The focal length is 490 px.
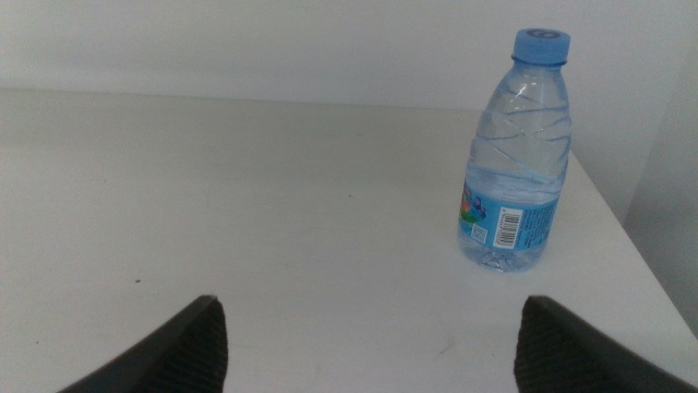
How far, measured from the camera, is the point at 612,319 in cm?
32.8

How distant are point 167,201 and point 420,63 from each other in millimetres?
343

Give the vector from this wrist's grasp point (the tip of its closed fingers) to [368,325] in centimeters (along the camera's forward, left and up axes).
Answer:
(20.0, -0.6, -5.2)

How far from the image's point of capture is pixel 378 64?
607 millimetres

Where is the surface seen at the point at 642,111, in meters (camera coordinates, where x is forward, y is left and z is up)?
(0.609, -0.361, 0.103)

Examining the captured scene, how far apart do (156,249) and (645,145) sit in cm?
59.2

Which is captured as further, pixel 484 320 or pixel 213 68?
pixel 213 68

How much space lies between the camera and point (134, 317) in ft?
1.049

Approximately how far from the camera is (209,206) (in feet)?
1.406

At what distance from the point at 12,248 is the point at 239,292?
0.599 feet

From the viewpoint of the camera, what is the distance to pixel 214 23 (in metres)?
0.591

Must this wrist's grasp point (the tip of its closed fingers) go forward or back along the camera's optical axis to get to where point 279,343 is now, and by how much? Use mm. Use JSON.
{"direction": "forward", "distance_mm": 187}

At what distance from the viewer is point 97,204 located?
0.425 m

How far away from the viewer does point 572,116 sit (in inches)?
24.39

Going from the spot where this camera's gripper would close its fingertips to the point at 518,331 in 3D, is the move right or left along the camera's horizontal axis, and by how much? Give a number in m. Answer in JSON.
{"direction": "right", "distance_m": 0.102}

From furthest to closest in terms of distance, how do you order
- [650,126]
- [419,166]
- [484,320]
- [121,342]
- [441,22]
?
[650,126] > [441,22] > [419,166] > [484,320] > [121,342]

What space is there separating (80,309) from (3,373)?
0.183 feet

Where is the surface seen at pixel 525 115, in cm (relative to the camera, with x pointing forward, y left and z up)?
(30.9, -11.0, 5.0)

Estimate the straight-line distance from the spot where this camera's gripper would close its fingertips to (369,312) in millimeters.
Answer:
216

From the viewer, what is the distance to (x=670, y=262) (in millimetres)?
587

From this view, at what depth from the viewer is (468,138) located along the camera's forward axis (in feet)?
1.842

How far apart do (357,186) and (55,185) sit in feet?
0.898

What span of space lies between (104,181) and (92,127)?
0.412ft

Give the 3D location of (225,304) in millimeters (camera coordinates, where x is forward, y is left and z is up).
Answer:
(332, 83, -73)

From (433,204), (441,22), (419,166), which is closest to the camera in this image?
(433,204)

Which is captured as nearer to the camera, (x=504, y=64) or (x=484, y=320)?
(x=484, y=320)

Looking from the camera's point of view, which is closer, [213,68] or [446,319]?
[446,319]
